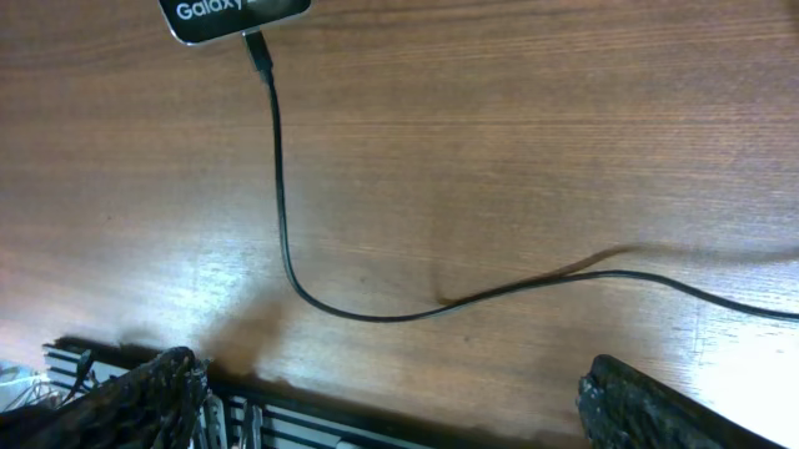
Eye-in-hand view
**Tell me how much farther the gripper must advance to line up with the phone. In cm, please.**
15.0 cm

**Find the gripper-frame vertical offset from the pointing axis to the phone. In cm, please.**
Up: 8.0 cm

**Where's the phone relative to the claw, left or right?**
Left

